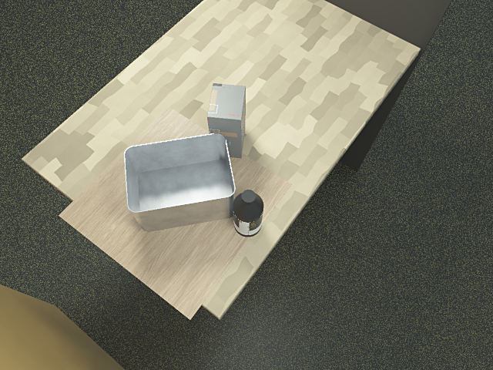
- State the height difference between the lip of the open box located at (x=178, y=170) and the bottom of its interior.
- 0.127 m
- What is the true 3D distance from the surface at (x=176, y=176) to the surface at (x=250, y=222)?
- 0.272 m
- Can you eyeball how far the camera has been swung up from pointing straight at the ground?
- 26 deg
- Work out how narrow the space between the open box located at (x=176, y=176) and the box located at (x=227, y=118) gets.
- 0.009 m
